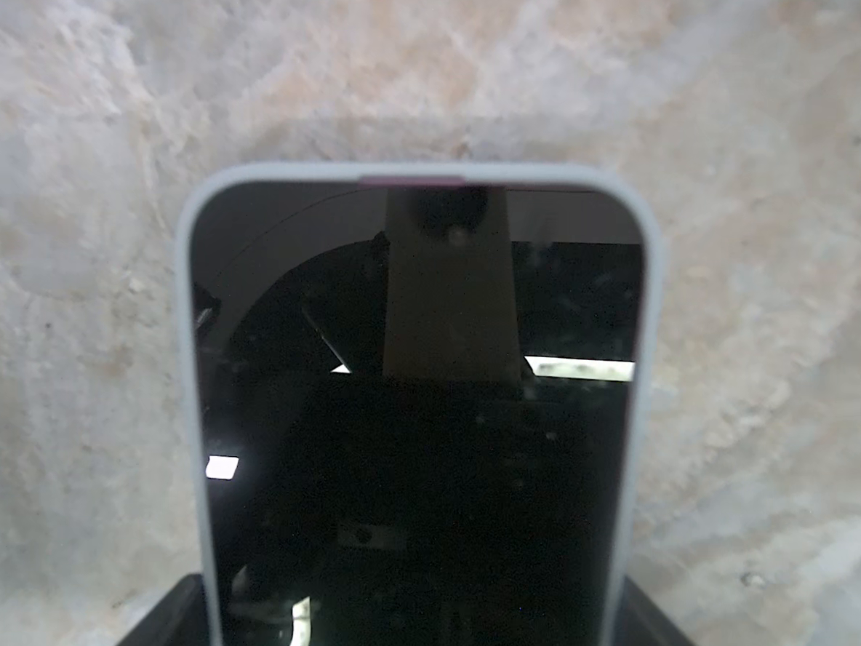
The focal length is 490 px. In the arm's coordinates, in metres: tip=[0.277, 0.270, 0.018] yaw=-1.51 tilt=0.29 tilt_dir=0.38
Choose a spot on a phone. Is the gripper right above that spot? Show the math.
Phone: at (482, 490)
Going straight down, the gripper lands at: (399, 602)
Error right in the image ≈ 0.014 m
Error up in the image ≈ 0.024 m
Image right, in the arm's axes = (cos(yaw), sin(yaw)) = (cos(-1.51), sin(-1.51)) = (0.061, -0.998)
Image up, in the arm's axes = (-sin(yaw), cos(yaw)) = (0.998, 0.061)
Move = error right * image right + error up * image up = 0.014 * (0.061, -0.998) + 0.024 * (0.998, 0.061) = (0.025, -0.013) m
New position = tip + move = (0.277, 0.270) + (0.025, -0.013) = (0.302, 0.257) m
Length of the move = sqrt(0.025^2 + (-0.013)^2) = 0.028 m
Lined up (within 0.02 m)? 0.028 >= 0.02, so no
